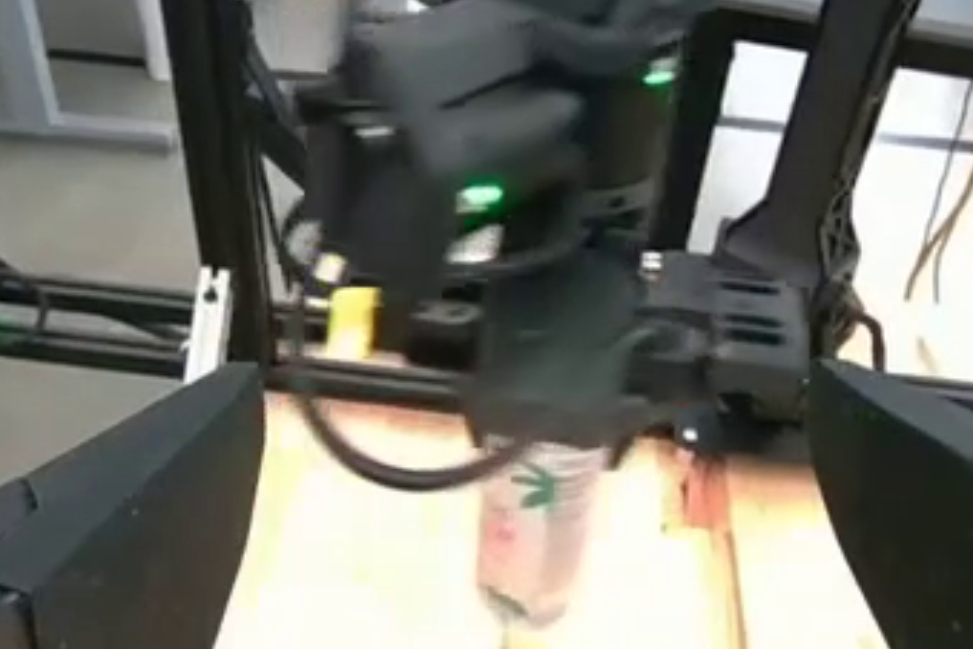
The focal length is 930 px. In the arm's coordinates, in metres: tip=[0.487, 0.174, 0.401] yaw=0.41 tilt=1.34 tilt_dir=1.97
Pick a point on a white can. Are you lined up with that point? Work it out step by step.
White can: at (538, 558)
Spot straight below the gripper: below the picture
Offset right in the picture ≈ 0.037 m
Offset up in the picture ≈ 0.206 m
Picture right, in the arm's axes = (cos(yaw), sin(yaw)) = (cos(0.41), sin(0.41)) = (0.917, 0.399)
Picture up, in the arm's axes = (-sin(yaw), cos(yaw)) = (-0.399, 0.917)
Move = offset right × picture right + offset up × picture up = 0.037 × (0.917, 0.399) + 0.206 × (-0.399, 0.917) = (-0.048, 0.204) m
Goal = tip + move = (0.487, 0.174) + (-0.048, 0.204) = (0.439, 0.378) m
Length of the move = √((-0.048)² + 0.204²) = 0.210 m
Lined up (within 0.02 m)? 0.210 ≥ 0.02, so no
